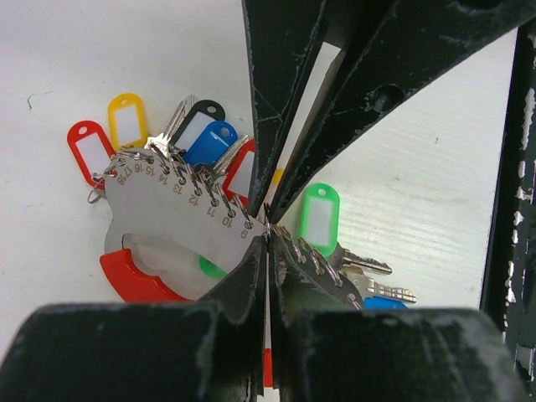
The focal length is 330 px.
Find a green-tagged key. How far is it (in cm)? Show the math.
Pixel: (319, 229)
Opposite edges: (301, 218), (337, 221)
Size in pixels = √((337 - 301)² + (221 - 218)²) = 36 px
Real size ≈ 2.2 cm
Distance = focal length × real size / size in pixels = 330 × 2.2 / 36 = 20.2 cm
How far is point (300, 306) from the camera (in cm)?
7.4
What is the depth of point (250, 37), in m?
0.08
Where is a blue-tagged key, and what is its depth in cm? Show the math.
Pixel: (219, 136)
Opposite edges: (199, 135), (221, 155)
Size in pixels = √((221 - 199)² + (155 - 135)²) = 30 px
Real size ≈ 1.8 cm
Distance = focal length × real size / size in pixels = 330 × 1.8 / 30 = 19.8 cm
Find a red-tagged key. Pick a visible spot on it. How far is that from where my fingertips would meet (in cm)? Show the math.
Where the fingertips would meet: at (267, 242), depth ≈ 14.9 cm
Red-tagged key: at (88, 141), depth ≈ 20.4 cm
Forward = object depth - fingertip depth = 20.4 - 14.9 = 5.5 cm
Right of the fingertips ≈ -11.4 cm
Down from the fingertips ≈ -5.6 cm
Distance = √(forward² + right² + down²) = √(5.5² + (-11.4)² + (-5.6)²) = 13.8 cm
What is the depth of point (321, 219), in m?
0.20
